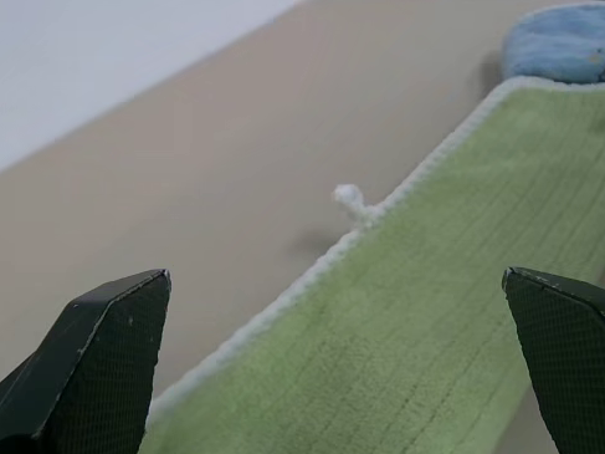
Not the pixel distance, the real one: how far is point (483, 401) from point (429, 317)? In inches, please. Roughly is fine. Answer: 2 in
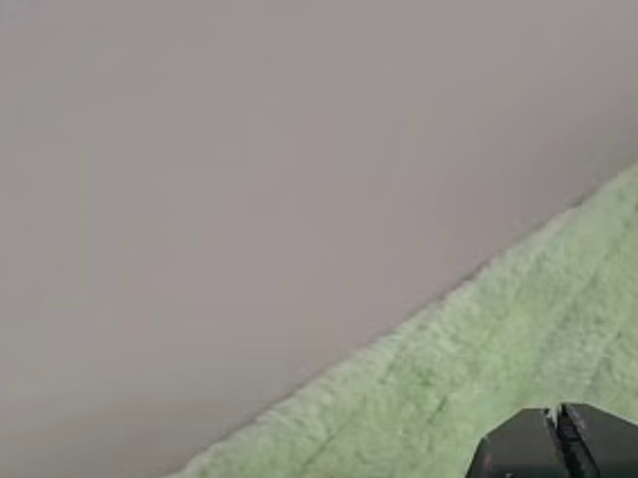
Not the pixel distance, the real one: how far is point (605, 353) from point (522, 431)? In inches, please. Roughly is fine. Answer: 3 in
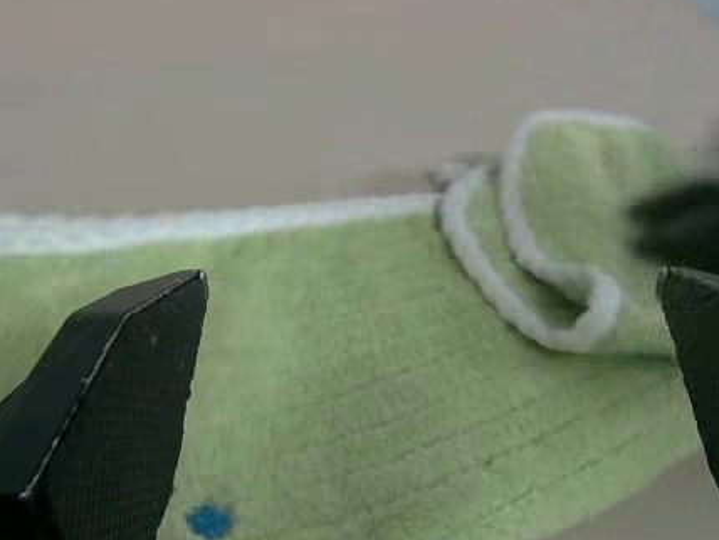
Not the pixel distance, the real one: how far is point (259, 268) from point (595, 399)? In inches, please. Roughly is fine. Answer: 4 in
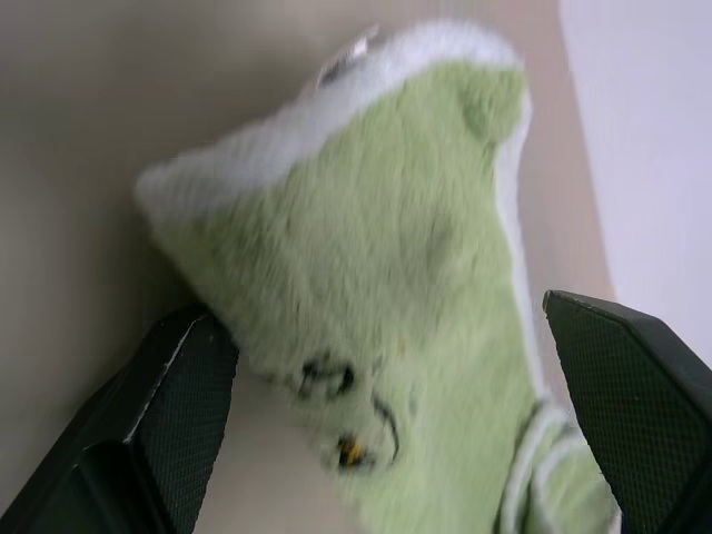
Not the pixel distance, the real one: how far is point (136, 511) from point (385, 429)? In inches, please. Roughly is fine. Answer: 2 in
